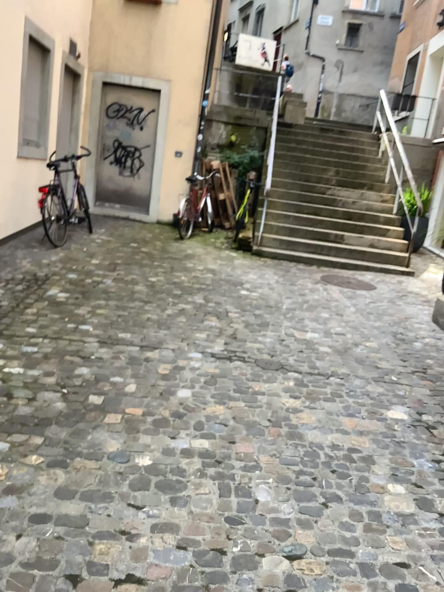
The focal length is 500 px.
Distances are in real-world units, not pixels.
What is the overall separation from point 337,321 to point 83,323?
228 cm

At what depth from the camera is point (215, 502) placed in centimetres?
216

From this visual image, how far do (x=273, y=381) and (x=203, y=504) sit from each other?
1.27 m

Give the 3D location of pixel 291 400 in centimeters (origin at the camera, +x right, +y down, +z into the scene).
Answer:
(44, 69, 308)

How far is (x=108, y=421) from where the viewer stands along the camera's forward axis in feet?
8.65

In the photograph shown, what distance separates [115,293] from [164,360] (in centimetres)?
135

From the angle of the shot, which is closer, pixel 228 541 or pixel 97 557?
pixel 97 557

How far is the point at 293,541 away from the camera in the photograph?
79.1 inches

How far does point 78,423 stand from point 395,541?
1.59 meters

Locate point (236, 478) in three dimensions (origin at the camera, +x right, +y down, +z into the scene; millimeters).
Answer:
(69, 884, 2322)

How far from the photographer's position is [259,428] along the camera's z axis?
2.75 m

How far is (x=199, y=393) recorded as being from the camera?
3.04 metres

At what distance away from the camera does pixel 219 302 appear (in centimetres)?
468

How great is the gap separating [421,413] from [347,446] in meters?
0.70

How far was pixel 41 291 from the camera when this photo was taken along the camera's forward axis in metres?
4.36

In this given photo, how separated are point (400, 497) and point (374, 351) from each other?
5.85 ft

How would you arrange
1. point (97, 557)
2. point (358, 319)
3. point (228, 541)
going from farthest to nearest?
point (358, 319), point (228, 541), point (97, 557)

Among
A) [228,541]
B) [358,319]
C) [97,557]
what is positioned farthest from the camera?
[358,319]

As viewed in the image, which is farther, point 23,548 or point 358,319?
point 358,319

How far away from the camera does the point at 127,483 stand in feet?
7.24

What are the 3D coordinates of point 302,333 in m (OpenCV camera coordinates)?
(0.69, 0.37, 4.20)

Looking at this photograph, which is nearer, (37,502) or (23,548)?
(23,548)

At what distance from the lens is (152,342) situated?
12.0ft
